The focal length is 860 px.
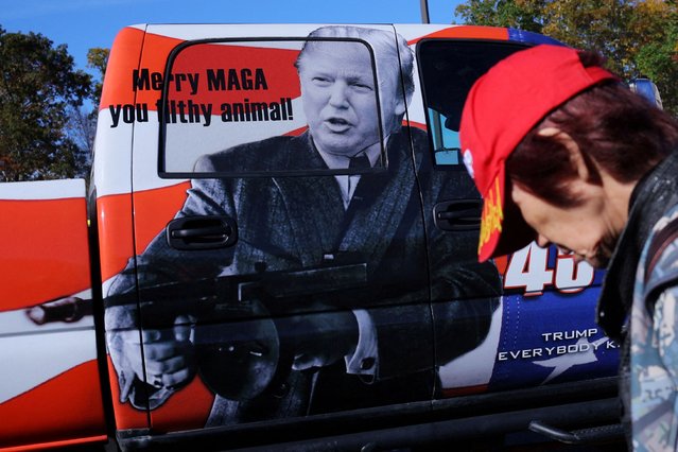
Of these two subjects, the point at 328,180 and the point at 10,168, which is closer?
the point at 328,180

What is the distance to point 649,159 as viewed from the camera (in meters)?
1.10

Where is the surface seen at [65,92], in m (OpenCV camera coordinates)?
(-7.41, -3.61, 23.19)

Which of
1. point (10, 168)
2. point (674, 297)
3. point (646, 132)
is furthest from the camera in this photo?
point (10, 168)

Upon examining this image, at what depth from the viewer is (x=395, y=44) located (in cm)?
340

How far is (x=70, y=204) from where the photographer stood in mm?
2895

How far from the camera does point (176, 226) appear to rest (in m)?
2.97

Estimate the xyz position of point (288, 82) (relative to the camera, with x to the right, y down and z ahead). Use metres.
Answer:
(-0.19, -0.54, 3.23)

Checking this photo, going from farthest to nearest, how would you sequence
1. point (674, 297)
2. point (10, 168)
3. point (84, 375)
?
1. point (10, 168)
2. point (84, 375)
3. point (674, 297)

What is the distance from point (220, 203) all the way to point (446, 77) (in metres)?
1.08

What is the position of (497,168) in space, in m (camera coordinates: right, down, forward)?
(0.21, -0.08, 1.15)

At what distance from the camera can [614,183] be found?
3.67 ft

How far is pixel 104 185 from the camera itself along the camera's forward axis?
9.70 ft

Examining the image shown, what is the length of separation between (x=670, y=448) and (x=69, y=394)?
231 cm

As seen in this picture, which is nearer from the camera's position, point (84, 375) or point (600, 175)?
point (600, 175)

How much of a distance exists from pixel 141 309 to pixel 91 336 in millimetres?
188

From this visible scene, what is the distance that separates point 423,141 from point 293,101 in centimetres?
53

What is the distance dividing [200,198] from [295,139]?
17.0 inches

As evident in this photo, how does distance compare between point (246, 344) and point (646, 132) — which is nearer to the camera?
point (646, 132)

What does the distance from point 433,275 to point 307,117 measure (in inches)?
29.8

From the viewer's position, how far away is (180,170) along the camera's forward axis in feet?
10.1

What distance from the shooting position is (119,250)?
290 centimetres

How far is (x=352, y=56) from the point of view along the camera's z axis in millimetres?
3326
